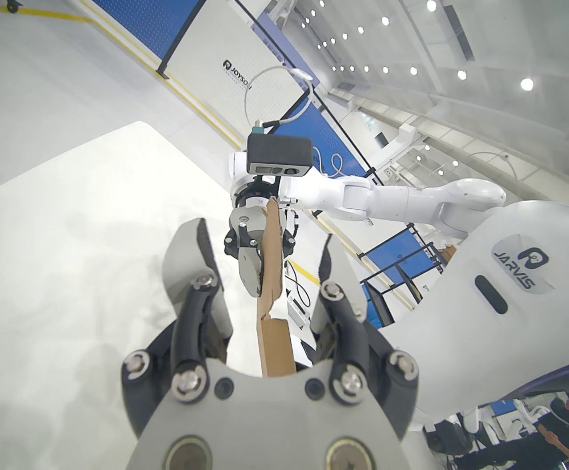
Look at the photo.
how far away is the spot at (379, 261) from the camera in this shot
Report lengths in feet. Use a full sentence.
The camera depth at the spot at (379, 261) is 12.6 feet.
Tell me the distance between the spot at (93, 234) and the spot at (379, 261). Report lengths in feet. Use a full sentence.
The estimated distance from the spot at (379, 261) to the spot at (93, 234) is 13.8 feet.
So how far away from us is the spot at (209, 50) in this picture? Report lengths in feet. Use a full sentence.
Measured from the camera, the spot at (209, 50) is 7.8 feet away.
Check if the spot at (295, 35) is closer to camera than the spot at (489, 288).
No
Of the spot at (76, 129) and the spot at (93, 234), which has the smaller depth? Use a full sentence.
In the depth comparison of the spot at (76, 129) and the spot at (93, 234), the closer one is the spot at (93, 234).
